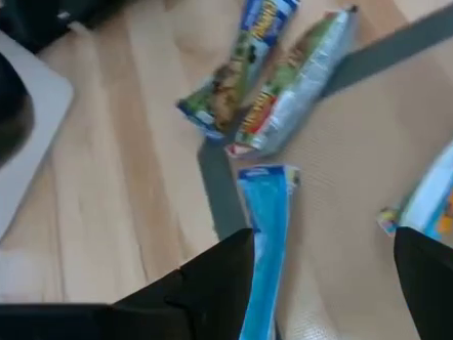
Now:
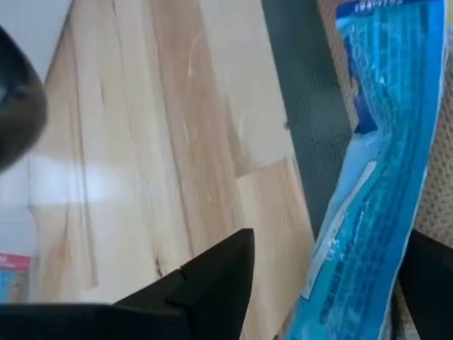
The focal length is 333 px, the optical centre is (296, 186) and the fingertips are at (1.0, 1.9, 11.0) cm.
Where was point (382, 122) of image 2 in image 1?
[263, 229]
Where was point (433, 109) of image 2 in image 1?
[284, 222]
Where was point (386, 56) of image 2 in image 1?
[263, 201]
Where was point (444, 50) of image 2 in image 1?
[287, 194]
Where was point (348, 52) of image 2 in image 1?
[245, 196]
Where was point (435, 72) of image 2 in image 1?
[283, 205]
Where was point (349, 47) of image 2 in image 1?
[246, 194]
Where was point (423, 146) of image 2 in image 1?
[281, 241]
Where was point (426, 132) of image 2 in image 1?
[282, 234]
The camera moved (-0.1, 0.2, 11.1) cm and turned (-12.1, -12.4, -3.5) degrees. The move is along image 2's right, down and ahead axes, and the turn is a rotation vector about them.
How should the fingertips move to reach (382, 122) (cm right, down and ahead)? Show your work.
Match in image 1: (263, 229)
Lens distortion: small
Corrected for the turn = (263, 229) rotated by (12.1, 12.4, 3.5) degrees = (335, 158)
Parallax in x = 335 - 382 = -47 px
Pixels from centre = 335 - 296 = 39 px
Depth = (focal length * move right - pixels from centre * move ahead) / parallax = (333 * (-0.1) - 39 * 11.1) / (-47) = (-33.3 - 432.9) / (-47) = -466.2 / (-47) = 9.9 cm
Right of the camera = (x - centre x) * depth / focal length = (382 - 296) * 9.9 / 333 = 2.6 cm
Down from the camera = (y - centre y) * depth / focal length = (122 - 186) * 9.9 / 333 = -1.9 cm
Offset = (right, down, depth) - fingertips = (2.6, -1.9, 9.9) - (1.0, 1.9, 11.0) = (1.6, -3.8, -1.1) cm
If I closed now, would that point be between the fingertips? no
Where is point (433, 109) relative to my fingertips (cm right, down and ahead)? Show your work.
Match in image 1: (284, 222)
Lens distortion: small
Corrected for the turn = (284, 222) rotated by (12.1, 12.4, 3.5) degrees = (357, 153)
Parallax in x = 357 - 433 = -76 px
Pixels from centre = 357 - 296 = 61 px
Depth = (focal length * move right - pixels from centre * move ahead) / parallax = (333 * (-0.1) - 61 * 11.1) / (-76) = (-33.3 - 677.1) / (-76) = -710.4 / (-76) = 9.3 cm
Right of the camera = (x - centre x) * depth / focal length = (433 - 296) * 9.3 / 333 = 3.8 cm
Down from the camera = (y - centre y) * depth / focal length = (109 - 186) * 9.3 / 333 = -2.2 cm
Offset = (right, down, depth) - fingertips = (3.8, -2.2, 9.3) - (1.0, 1.9, 11.0) = (2.8, -4.1, -1.7) cm
If I closed now, would that point be between the fingertips? no
